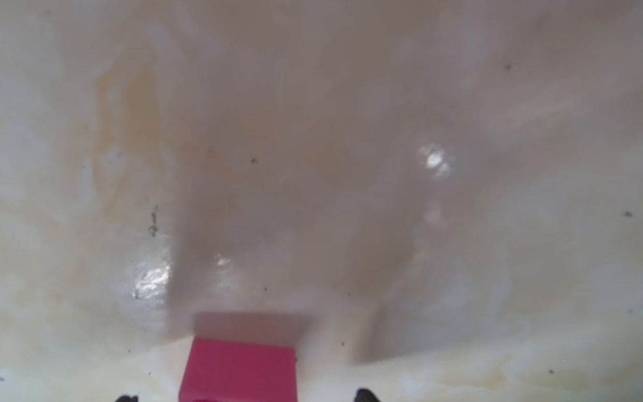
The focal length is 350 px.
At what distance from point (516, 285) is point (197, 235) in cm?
9.0

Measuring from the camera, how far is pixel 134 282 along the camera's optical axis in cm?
9.5

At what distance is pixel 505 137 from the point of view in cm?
9.4

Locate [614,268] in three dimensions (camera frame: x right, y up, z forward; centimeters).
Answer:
(7.5, -1.7, 11.1)

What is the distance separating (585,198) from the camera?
10.2 centimetres

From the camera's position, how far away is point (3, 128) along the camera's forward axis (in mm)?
75

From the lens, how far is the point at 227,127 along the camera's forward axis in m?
0.08

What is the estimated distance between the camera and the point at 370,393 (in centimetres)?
9.4

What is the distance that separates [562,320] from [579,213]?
1.24 inches

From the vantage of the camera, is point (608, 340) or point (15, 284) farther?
point (608, 340)

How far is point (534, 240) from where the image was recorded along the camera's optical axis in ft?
0.34

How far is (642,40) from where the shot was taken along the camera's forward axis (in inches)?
3.55

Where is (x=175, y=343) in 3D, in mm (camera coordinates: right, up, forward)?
(-48, -43, 104)

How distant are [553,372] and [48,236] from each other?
0.517ft

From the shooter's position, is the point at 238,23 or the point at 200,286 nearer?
the point at 238,23

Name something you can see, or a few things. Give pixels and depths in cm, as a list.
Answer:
- pink brick [239, 401]: 9.2 cm

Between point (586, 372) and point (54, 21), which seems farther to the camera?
point (586, 372)

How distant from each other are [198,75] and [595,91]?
0.09 meters
